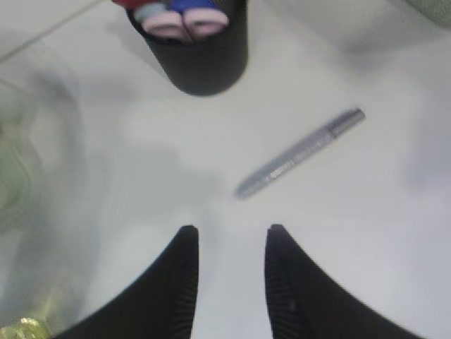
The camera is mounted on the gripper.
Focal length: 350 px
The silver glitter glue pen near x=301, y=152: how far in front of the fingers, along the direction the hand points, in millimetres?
182
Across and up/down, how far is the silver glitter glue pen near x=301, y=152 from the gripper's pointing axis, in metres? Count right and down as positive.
+0.063, +0.031
